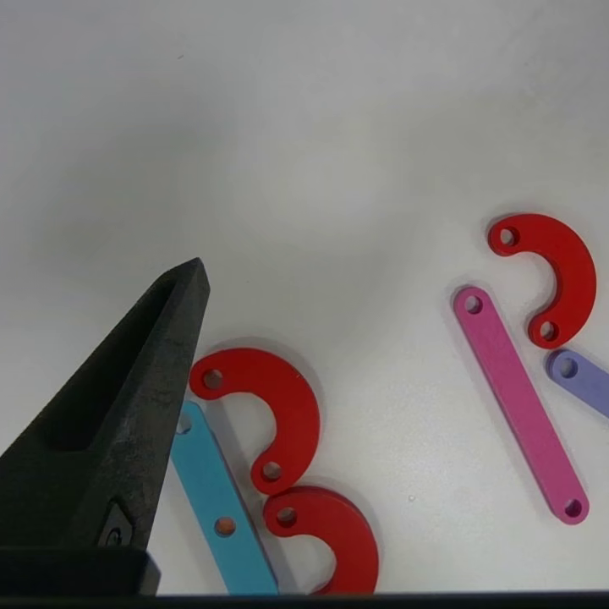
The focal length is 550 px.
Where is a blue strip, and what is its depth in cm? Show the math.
Location: (196, 453)
Opposite edges: (194, 513), (238, 494)
Apparent size = sqrt((238 - 194)^2 + (513 - 494)^2) = 48 px
Actual size ≈ 2.1 cm
Depth = focal length * actual size / apparent size = 550 * 2.1 / 48 = 24.1 cm
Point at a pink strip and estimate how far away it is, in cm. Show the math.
Location: (474, 309)
Opposite edges: (463, 288), (578, 522)
Apparent size = sqrt((578 - 463)^2 + (522 - 288)^2) = 261 px
Actual size ≈ 13.2 cm
Depth = focal length * actual size / apparent size = 550 * 13.2 / 261 = 27.8 cm
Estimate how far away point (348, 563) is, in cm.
25.4
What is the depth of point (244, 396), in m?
0.256
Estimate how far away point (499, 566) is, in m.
0.271
